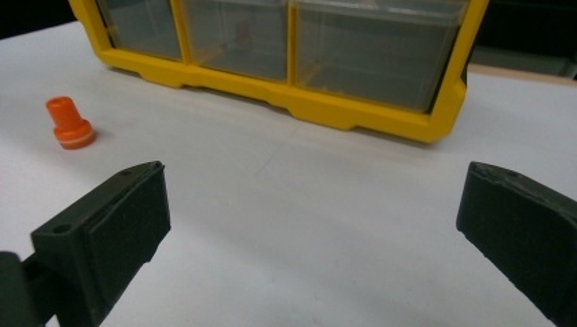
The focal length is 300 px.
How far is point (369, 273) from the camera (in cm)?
15.2
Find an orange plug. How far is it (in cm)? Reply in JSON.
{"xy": [75, 134], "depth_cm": 23.1}
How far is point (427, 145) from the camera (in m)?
0.24
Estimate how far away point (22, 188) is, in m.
0.20
